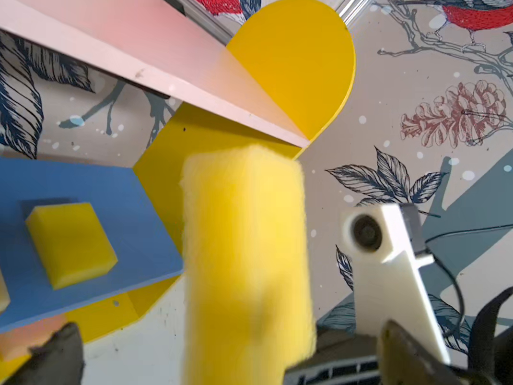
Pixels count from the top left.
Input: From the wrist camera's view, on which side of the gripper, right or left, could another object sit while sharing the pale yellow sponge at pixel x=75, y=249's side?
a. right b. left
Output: b
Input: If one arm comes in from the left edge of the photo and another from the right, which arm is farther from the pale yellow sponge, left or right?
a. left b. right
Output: b
